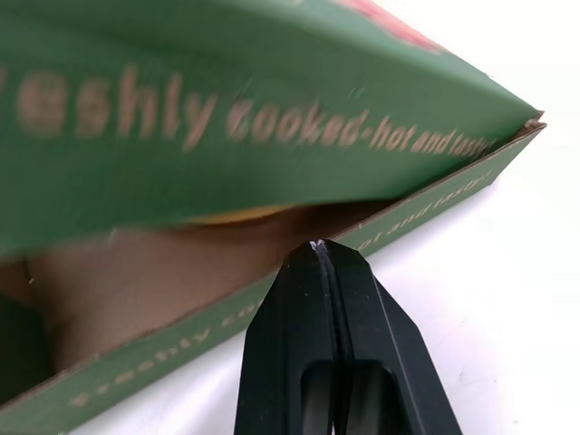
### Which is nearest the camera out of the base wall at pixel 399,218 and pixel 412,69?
Pixel 412,69.

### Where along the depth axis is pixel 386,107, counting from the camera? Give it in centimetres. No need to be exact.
About 8 centimetres.

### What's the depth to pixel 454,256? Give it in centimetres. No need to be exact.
About 16 centimetres.

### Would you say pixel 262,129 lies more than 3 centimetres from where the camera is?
Yep.

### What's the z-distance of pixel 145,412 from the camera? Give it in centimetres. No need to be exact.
About 12 centimetres.

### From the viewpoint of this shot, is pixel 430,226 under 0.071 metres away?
Nope.

